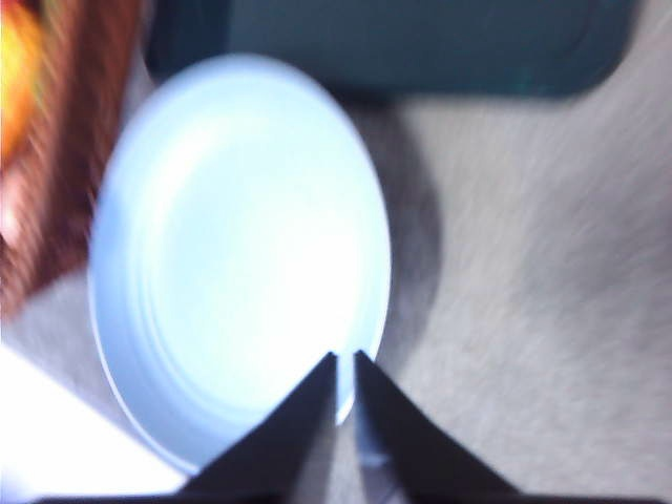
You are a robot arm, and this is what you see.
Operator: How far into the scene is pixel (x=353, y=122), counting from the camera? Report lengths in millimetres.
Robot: Looks like 221 mm.
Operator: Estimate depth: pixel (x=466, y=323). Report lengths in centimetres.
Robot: Its depth is about 18.6 cm.
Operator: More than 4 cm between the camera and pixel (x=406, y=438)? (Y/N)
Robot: Y
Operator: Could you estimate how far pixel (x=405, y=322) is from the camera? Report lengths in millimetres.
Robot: Looks like 199 mm.
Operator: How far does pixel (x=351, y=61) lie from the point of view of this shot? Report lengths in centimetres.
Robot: Looks like 21.7 cm.
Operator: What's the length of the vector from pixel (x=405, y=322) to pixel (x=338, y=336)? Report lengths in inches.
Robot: I get 1.3 in.
